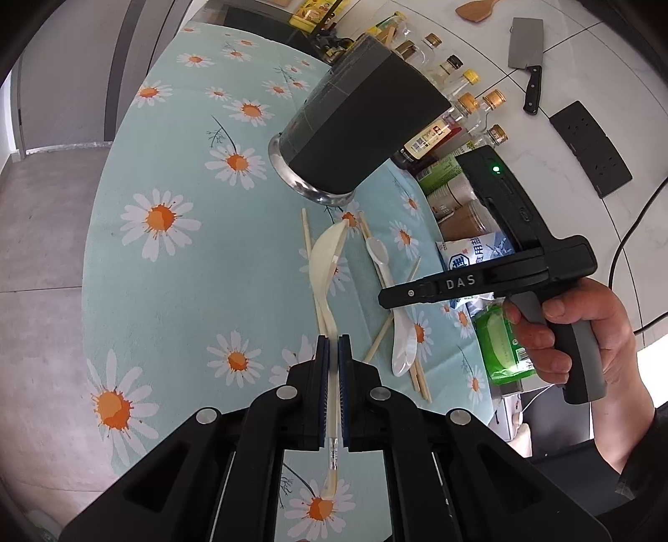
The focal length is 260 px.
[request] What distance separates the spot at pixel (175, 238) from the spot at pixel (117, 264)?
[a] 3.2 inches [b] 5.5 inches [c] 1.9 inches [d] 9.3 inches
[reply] [c] 1.9 inches
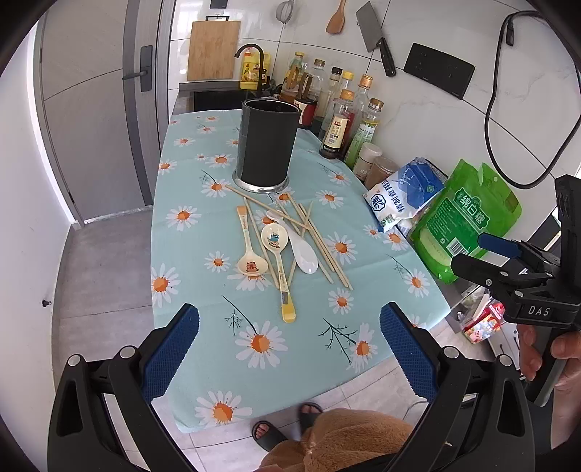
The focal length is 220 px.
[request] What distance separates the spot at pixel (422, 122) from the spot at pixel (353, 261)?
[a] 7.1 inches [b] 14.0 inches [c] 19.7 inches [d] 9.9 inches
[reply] [b] 14.0 inches
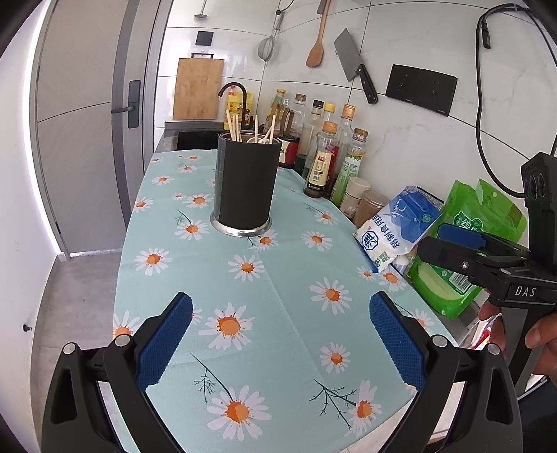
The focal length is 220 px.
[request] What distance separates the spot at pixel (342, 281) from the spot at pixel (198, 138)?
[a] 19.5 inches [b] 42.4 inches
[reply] [b] 42.4 inches
